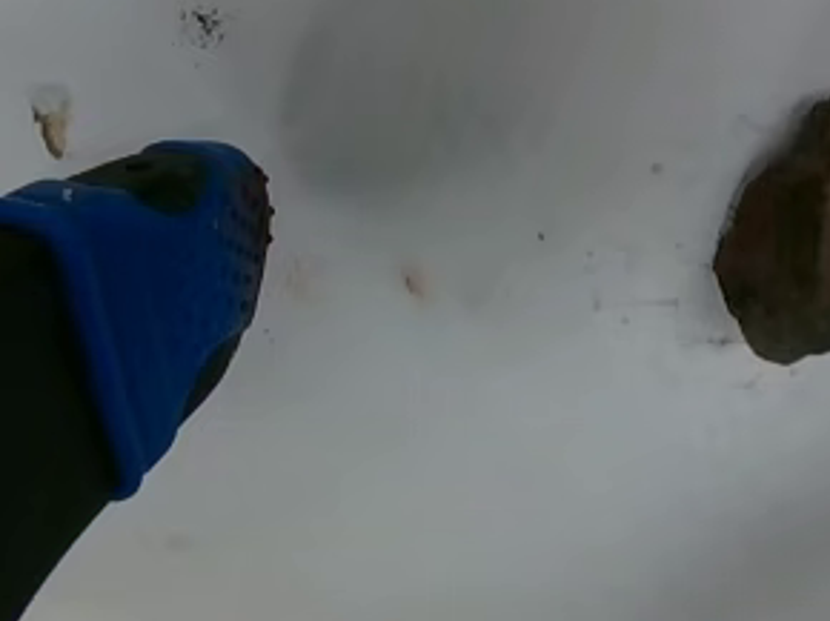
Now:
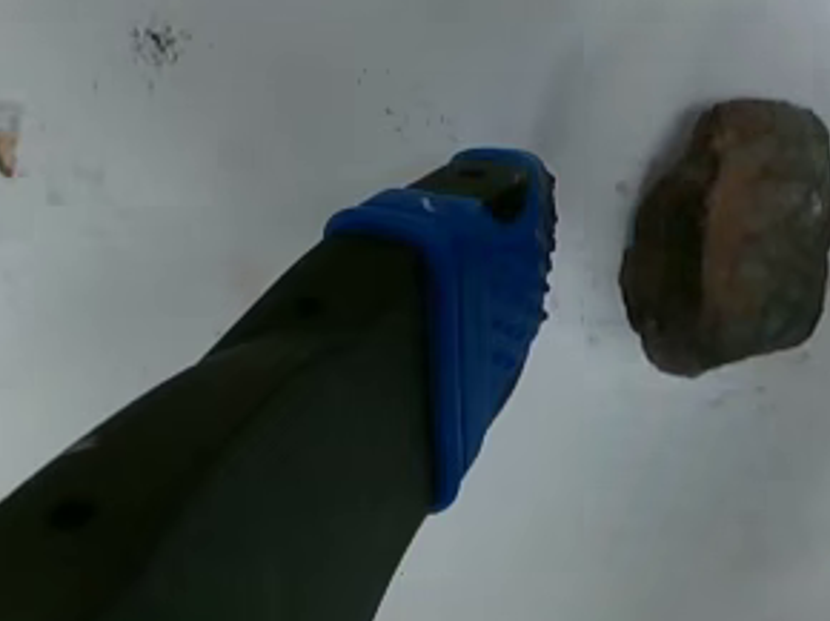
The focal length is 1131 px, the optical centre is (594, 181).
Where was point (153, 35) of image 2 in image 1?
[199, 17]
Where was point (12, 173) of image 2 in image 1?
[62, 154]
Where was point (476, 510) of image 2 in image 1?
[514, 494]
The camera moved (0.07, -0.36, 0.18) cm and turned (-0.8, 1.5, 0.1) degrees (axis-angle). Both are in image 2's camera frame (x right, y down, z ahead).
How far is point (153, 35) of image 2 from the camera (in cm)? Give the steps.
Same point in image 1: (199, 17)
Lens distortion: small
Corrected for the turn = (199, 17) rotated by (0.8, -1.5, -0.1) degrees = (164, 0)
Parallax in y = 0 − 35 = -35 px
Pixels from centre = 0 − 181 = -181 px
Depth = (focal length × move down − pixels from centre × move ahead) ÷ parallax = (1131 × (-0.36) − (-181) × 0.18) ÷ (-35) = (-407.16 − (-32.58)) ÷ (-35) = -374.58 ÷ (-35) = 10.7 cm
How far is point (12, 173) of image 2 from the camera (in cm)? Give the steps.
Same point in image 1: (62, 154)
Lens distortion: small
Corrected for the turn = (62, 154) rotated by (0.8, -1.5, -0.1) degrees = (25, 139)
Parallax in y = 139 − 173 = -34 px
Pixels from centre = 139 − 181 = -42 px
Depth = (focal length × move down − pixels from centre × move ahead) ÷ parallax = (1131 × (-0.36) − (-42) × 0.18) ÷ (-34) = (-407.16 − (-7.56)) ÷ (-34) = -399.6 ÷ (-34) = 11.8 cm
